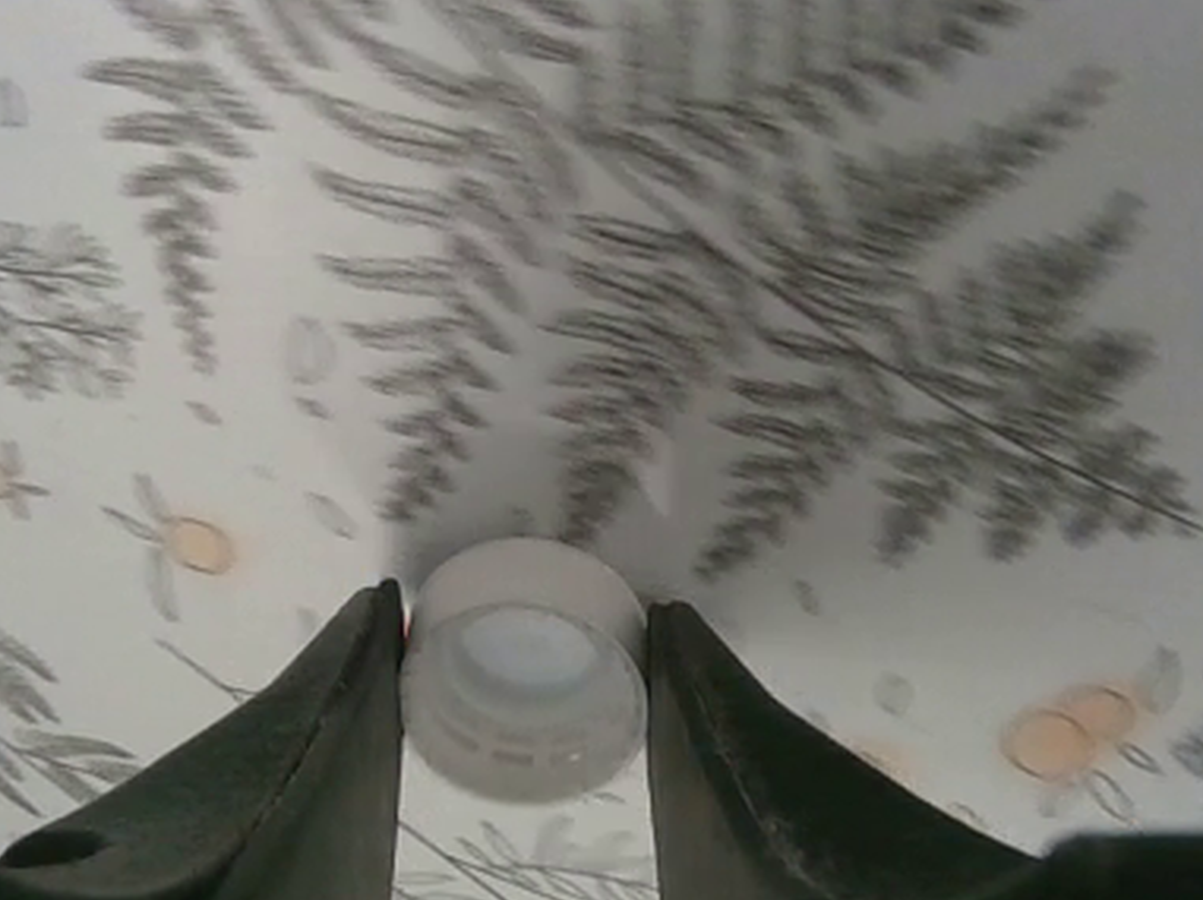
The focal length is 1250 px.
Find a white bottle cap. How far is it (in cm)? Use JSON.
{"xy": [525, 702], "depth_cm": 14.6}
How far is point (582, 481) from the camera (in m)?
0.144
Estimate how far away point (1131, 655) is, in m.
0.146
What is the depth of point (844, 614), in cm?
14.9
